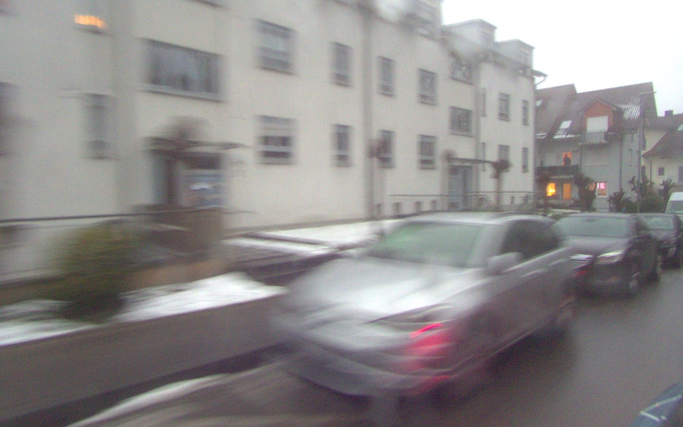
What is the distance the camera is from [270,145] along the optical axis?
1290cm

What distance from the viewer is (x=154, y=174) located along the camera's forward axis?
12936mm

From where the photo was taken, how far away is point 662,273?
969 centimetres

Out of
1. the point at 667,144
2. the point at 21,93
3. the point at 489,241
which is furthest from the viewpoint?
the point at 667,144

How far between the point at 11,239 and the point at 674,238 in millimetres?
16282

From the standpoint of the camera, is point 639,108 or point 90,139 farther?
point 639,108

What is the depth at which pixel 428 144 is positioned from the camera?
18942 millimetres

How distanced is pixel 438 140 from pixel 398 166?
3223 mm

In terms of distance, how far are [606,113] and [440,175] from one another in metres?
27.3

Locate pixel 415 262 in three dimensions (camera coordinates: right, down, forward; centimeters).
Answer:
(96, 62, 562)

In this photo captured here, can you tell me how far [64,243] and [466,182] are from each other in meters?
20.0

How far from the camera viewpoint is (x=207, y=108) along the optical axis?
1131cm

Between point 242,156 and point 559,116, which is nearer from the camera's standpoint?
point 242,156

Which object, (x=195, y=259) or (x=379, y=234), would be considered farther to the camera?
(x=195, y=259)

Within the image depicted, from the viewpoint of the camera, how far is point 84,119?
915 centimetres

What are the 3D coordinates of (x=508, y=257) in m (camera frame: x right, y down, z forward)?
(1.85, 0.47, 4.82)

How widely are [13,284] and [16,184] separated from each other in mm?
4457

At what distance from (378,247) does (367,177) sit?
1122 centimetres

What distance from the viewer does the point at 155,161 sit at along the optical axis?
41.9ft

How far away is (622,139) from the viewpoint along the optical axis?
37564mm

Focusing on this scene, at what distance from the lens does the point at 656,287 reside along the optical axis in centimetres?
859

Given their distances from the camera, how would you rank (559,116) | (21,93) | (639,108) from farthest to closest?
(559,116)
(639,108)
(21,93)

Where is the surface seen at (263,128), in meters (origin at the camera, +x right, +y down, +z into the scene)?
(-2.38, -2.48, 12.65)
